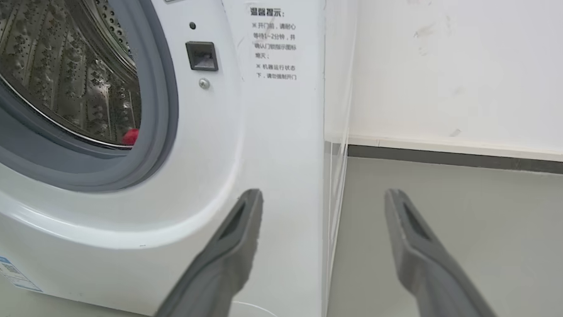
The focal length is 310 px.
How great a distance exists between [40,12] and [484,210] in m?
1.024

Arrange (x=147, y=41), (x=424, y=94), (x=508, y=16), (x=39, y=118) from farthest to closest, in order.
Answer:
(x=424, y=94) > (x=508, y=16) > (x=39, y=118) > (x=147, y=41)

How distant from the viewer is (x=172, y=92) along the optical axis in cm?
28.6

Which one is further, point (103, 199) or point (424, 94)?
point (424, 94)

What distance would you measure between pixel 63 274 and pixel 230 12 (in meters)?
0.529

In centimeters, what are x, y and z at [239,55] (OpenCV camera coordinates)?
(-2.9, -7.2, 22.7)

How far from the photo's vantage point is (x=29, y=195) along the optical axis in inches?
17.37

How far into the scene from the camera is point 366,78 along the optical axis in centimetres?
81.1

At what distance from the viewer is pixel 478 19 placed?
0.660 metres

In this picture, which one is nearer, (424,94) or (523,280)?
(523,280)

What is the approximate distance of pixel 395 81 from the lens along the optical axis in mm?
791

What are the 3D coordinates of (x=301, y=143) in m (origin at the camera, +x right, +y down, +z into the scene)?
(0.017, -0.013, 0.256)

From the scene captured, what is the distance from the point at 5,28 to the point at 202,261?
68.1 cm

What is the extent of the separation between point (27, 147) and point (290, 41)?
0.389 m

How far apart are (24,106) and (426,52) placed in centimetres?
77.6

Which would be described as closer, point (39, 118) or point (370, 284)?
point (39, 118)

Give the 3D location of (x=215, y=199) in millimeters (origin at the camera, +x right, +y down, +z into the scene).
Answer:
(-70, 43, 337)

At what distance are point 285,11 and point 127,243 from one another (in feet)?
1.185

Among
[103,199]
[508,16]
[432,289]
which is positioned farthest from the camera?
[508,16]

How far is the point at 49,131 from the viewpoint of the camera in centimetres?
46.4

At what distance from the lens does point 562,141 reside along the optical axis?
2.415 feet

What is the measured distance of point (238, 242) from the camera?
86 mm

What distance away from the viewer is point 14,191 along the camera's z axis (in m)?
0.443
